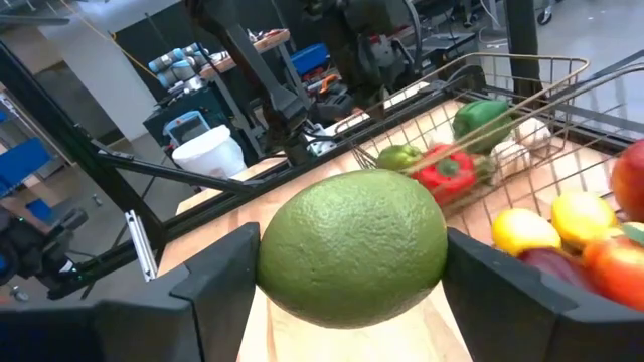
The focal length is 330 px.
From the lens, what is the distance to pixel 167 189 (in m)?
3.459

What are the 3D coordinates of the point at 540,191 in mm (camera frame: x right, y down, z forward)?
(277, 12, 412)

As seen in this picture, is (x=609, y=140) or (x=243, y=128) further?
(x=243, y=128)

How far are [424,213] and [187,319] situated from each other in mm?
66

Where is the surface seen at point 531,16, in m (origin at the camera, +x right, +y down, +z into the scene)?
(1.087, -0.868, 1.685)

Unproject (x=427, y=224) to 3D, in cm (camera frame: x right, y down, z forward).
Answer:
(2.9, 1.2, 9.2)

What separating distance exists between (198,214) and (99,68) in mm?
4945

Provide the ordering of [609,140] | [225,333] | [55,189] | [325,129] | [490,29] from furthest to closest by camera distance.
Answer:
[55,189] > [490,29] > [325,129] > [609,140] > [225,333]

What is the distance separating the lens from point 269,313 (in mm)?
435

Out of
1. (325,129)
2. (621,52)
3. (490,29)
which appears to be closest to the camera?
(325,129)

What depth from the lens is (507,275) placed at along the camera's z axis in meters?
0.073

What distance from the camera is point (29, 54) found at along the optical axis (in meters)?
4.384

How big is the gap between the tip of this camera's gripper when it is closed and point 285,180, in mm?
620

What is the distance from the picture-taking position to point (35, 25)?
13.753 feet

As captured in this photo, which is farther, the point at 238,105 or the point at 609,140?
the point at 238,105

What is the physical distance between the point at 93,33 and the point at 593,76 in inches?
215.67

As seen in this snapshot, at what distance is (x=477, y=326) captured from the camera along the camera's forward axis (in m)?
0.083

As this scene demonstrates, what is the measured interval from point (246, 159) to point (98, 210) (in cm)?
262.9

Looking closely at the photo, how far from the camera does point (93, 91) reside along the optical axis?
4561 millimetres

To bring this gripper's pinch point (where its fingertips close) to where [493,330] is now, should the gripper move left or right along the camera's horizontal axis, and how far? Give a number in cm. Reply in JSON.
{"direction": "right", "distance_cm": 3.0}

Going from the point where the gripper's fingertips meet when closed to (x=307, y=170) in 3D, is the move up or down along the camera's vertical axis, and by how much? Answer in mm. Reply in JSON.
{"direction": "up", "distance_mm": 45}

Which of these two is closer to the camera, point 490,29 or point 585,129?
point 585,129

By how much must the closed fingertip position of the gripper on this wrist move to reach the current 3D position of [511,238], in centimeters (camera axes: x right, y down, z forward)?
(17.8, 3.8, 21.6)

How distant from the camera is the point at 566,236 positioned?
1.053ft

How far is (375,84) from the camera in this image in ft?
1.674

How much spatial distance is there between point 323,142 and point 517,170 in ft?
1.342

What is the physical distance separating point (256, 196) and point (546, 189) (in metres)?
0.537
